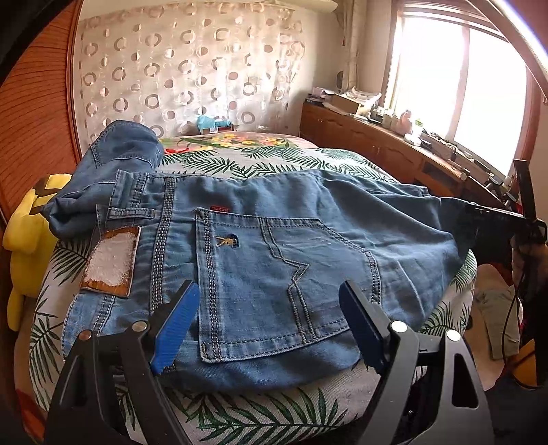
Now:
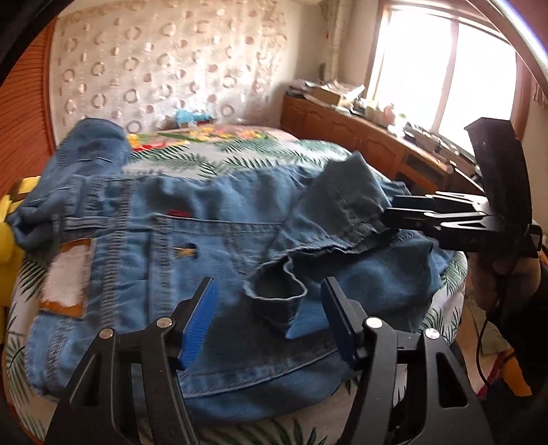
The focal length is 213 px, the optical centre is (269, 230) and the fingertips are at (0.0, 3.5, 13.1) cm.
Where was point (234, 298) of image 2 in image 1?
[271, 279]
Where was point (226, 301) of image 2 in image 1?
[265, 281]
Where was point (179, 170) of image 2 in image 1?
[211, 172]
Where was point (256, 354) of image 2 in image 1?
[290, 325]
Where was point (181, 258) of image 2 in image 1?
[222, 246]
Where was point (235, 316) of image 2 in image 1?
[272, 294]
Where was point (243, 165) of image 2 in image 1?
[270, 170]
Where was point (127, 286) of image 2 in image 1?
[174, 268]
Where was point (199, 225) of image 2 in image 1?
[238, 219]
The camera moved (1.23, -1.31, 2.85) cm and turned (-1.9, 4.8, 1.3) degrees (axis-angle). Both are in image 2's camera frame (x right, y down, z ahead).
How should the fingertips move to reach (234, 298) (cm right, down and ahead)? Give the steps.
In image 1: (271, 279)
Lens distortion: too large to triangulate
Depth by eye ≈ 13.9 cm
Right of the camera ≈ -2.4 cm
Down from the camera ≈ 4.6 cm
Offset = (right, down, depth) - fingertips = (-2.4, 4.6, 13.9) - (0.0, 3.5, 13.1) = (-2.4, 1.1, 0.8) cm
Between the fingers? maybe
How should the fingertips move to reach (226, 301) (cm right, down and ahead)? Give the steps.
In image 1: (265, 281)
Lens distortion: too large to triangulate
Depth by eye ≈ 13.6 cm
Right of the camera ≈ -2.9 cm
Down from the camera ≈ 4.8 cm
Offset = (right, down, depth) - fingertips = (-2.9, 4.8, 13.6) - (0.0, 3.5, 13.1) = (-2.9, 1.3, 0.5) cm
Between the fingers? maybe
